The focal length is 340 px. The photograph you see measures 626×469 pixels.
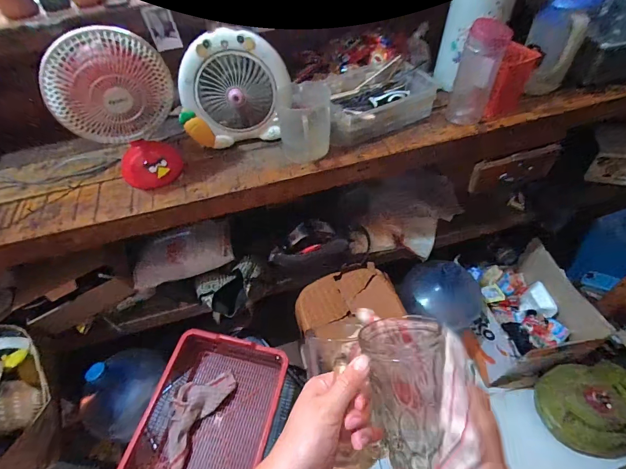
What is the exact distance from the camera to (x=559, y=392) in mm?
1129

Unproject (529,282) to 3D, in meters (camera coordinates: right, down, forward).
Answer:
(0.914, 0.202, 1.445)

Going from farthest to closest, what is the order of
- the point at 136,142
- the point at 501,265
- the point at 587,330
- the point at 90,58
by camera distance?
the point at 501,265
the point at 587,330
the point at 136,142
the point at 90,58

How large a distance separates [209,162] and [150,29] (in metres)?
0.306

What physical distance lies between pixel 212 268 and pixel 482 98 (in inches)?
34.21

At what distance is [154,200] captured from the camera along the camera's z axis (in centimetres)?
78.0

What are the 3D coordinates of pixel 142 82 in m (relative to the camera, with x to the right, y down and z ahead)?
(-0.319, -0.284, 0.640)

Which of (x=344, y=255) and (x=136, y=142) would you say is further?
(x=344, y=255)

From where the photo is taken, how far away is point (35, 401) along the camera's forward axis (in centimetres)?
79.8

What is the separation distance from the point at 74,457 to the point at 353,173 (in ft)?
4.354

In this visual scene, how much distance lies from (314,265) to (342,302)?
0.461 ft

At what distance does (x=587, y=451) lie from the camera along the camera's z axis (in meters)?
1.062

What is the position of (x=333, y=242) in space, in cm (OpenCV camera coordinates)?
(6.5, 2.5, 106.9)

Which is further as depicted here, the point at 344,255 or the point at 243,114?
the point at 344,255

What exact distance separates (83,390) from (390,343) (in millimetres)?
1133

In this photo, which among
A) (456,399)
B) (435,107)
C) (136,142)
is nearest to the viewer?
(456,399)

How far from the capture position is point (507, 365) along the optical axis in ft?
3.736

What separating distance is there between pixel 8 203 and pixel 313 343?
0.852 m

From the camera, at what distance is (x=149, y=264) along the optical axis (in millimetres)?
1003

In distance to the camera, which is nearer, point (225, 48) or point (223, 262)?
point (225, 48)

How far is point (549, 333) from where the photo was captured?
4.130ft

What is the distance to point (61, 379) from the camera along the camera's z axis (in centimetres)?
101.3

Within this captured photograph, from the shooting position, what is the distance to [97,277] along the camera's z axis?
0.928 metres
